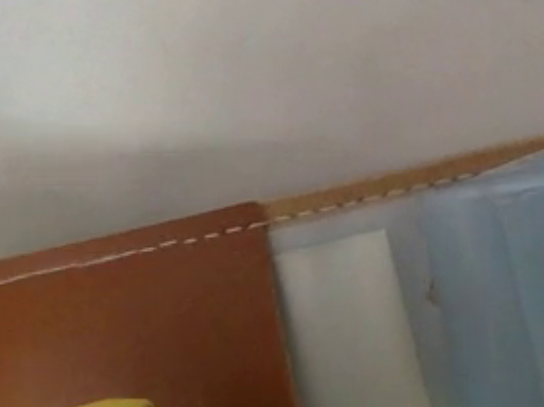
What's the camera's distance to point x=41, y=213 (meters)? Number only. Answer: 0.143
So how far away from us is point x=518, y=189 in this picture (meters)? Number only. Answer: 0.098
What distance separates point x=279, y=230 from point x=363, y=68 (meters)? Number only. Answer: 0.027
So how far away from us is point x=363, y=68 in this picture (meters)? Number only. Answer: 0.107
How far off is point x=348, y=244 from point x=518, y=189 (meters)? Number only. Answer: 0.026
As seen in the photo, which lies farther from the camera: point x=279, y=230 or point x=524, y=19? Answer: point x=279, y=230
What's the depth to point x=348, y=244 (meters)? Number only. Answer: 0.113
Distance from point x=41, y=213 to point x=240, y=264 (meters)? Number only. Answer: 0.042
